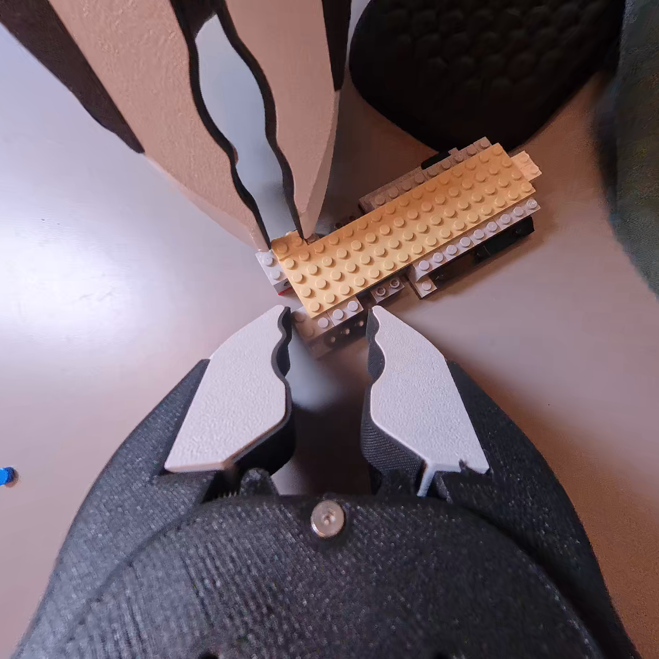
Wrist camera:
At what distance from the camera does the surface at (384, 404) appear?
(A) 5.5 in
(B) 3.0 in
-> (B)
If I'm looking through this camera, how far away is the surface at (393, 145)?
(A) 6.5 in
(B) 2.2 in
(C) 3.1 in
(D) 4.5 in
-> (A)
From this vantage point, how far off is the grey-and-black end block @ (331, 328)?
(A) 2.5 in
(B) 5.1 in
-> (B)
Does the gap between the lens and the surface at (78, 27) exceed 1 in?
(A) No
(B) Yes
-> (B)
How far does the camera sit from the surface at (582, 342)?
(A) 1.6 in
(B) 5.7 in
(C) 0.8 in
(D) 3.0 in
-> (B)
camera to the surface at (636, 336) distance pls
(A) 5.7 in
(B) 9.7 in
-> (A)
